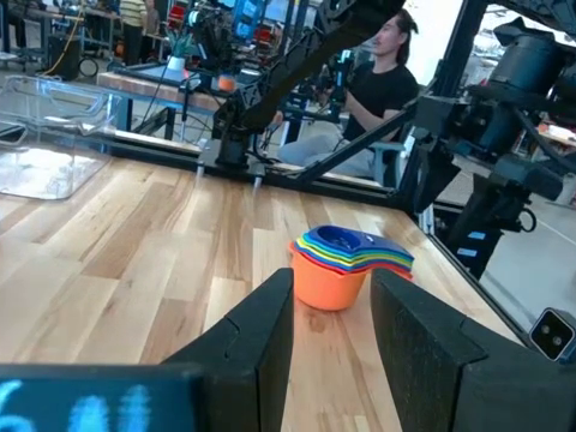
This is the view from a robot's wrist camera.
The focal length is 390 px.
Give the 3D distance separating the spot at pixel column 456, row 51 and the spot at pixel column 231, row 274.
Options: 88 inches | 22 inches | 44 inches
22 inches
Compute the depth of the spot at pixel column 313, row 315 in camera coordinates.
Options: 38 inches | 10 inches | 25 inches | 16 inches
16 inches
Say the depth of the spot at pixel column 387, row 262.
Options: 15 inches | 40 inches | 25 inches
15 inches
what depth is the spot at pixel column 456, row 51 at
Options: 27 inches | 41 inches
27 inches
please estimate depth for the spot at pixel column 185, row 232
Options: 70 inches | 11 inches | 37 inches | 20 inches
20 inches
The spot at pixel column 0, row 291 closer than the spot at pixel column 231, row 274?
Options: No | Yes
Yes
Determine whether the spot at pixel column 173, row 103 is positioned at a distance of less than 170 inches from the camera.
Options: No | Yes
Yes
